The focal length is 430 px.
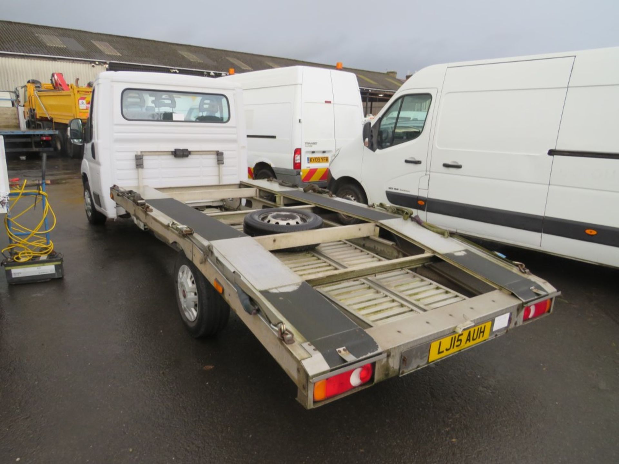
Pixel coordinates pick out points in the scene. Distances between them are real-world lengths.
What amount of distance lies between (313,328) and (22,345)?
8.62ft

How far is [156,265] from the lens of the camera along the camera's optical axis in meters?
5.25

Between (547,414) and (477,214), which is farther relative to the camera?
(477,214)

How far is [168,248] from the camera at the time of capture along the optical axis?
5.88 m

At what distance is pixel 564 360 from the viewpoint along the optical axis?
339 cm

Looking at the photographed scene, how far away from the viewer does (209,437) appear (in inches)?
97.2

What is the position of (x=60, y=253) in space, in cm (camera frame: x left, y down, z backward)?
(276, 24, -480)

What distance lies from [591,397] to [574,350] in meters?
0.68

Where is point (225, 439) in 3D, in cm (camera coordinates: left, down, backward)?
(48, 118, -246)

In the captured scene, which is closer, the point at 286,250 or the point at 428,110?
the point at 286,250

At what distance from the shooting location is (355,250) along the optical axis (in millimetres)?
4129

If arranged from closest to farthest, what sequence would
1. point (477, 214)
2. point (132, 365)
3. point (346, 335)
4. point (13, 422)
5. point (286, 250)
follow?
point (346, 335) → point (13, 422) → point (132, 365) → point (286, 250) → point (477, 214)

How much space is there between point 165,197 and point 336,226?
1855 millimetres

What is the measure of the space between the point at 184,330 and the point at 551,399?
9.21 ft

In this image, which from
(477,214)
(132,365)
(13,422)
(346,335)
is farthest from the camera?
(477,214)

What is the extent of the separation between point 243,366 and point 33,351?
65.0 inches

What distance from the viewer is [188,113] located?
19.0ft

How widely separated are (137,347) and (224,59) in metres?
30.7

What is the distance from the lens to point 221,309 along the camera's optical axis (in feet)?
10.8

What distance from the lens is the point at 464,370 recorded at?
3.23 metres

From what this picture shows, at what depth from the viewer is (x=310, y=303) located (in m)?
2.38

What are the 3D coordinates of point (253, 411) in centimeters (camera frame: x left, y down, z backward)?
(35, 112, -269)

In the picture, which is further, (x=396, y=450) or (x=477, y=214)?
(x=477, y=214)
